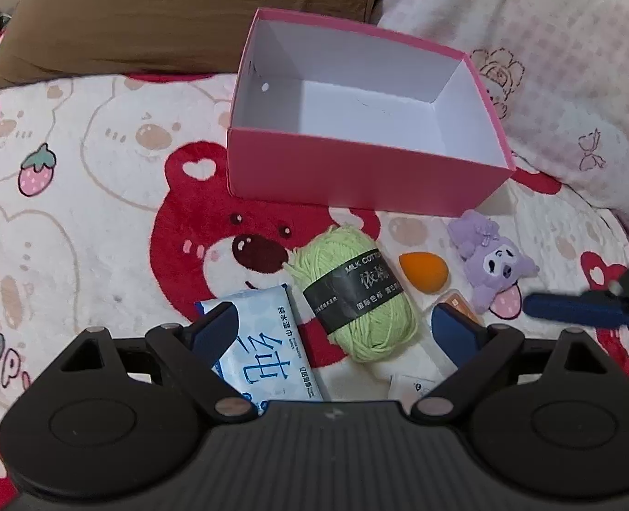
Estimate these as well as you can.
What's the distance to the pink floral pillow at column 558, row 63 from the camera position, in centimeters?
34.9 cm

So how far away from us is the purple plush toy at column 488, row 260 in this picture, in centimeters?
34.0 cm

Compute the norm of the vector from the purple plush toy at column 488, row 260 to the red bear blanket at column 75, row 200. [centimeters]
46.0 cm

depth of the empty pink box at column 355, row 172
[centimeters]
30.8 cm

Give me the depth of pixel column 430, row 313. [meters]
0.336 m

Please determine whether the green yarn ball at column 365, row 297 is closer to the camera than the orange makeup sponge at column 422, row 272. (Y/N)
Y

